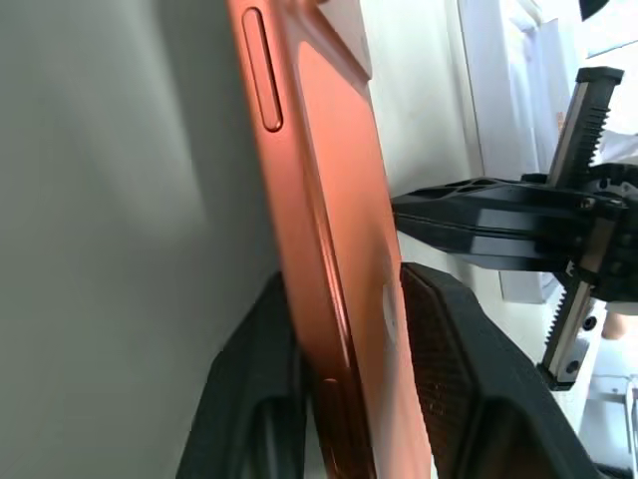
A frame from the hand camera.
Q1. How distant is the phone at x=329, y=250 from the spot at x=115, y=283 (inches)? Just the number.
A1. 1.8

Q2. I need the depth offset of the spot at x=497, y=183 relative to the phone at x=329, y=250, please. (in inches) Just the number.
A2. 3.0

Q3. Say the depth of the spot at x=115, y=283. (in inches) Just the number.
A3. 3.0

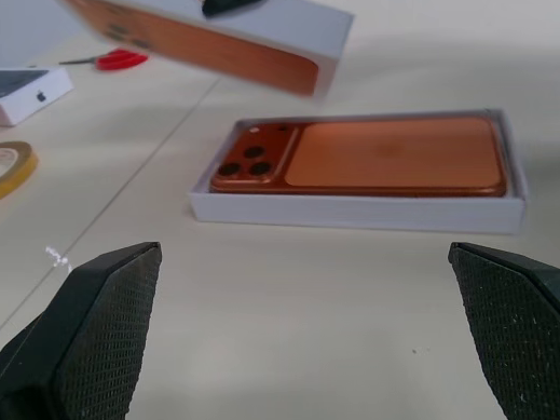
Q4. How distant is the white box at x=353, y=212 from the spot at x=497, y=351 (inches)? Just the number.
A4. 5.7

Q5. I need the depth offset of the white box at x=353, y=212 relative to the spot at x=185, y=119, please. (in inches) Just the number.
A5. -5.9

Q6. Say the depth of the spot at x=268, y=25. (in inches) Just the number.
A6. 8.3

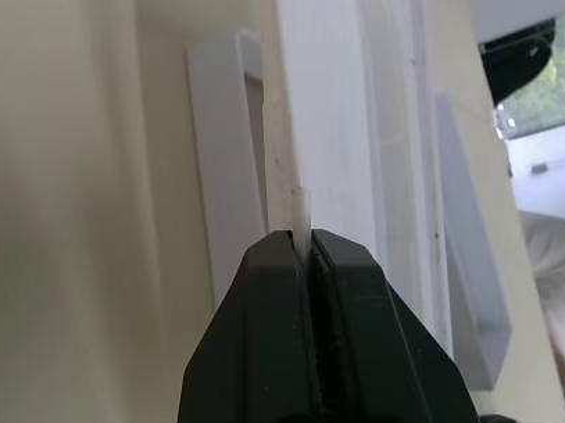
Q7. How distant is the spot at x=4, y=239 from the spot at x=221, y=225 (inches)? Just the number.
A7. 3.0

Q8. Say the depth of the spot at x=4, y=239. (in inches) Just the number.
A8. 4.8

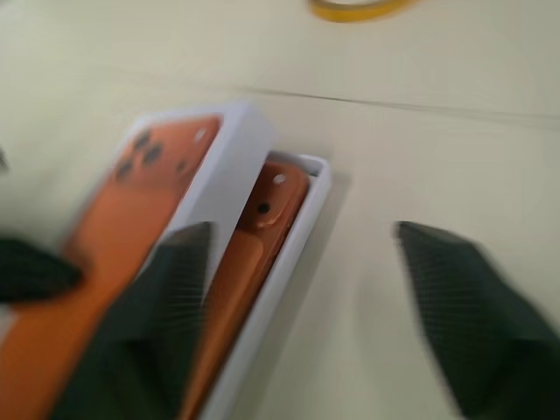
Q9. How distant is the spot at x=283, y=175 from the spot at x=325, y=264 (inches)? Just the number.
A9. 2.0

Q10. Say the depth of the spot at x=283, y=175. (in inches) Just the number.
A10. 7.0

